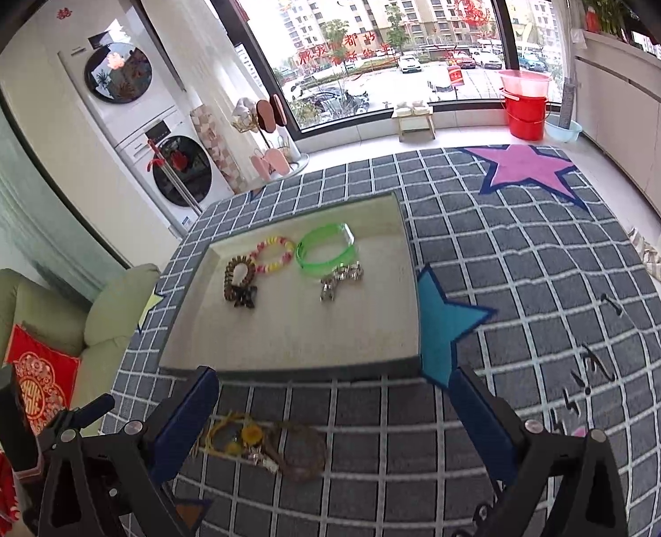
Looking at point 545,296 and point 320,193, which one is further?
point 320,193

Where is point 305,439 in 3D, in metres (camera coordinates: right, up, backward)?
(-0.021, -0.138, -0.190)

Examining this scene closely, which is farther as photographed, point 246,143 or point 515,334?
point 246,143

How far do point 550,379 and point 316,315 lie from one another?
0.226 metres

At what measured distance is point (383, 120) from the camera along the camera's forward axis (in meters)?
1.747

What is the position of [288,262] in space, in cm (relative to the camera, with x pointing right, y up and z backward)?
(-5.2, 0.8, -33.7)

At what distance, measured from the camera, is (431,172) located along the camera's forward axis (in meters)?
0.375

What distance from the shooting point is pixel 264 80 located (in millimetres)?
1639

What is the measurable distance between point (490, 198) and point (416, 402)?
0.868 ft

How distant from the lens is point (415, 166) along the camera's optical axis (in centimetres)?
39.9

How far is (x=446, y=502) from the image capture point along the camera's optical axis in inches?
4.82

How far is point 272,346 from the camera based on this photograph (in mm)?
263

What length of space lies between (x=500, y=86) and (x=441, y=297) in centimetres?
205.9

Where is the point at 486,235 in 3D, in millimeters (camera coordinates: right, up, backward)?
(170, 39, -264)

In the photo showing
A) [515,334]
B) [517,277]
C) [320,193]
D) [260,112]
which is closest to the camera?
[515,334]

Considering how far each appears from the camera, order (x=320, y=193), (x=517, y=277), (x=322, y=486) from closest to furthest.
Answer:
1. (x=322, y=486)
2. (x=517, y=277)
3. (x=320, y=193)

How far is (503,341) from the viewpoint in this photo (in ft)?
0.611

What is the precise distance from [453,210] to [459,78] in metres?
1.846

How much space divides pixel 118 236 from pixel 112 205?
0.133 m

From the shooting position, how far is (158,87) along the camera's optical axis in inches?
47.42

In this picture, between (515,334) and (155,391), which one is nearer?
(515,334)

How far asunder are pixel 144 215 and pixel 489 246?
1228 millimetres

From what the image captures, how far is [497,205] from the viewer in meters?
0.287
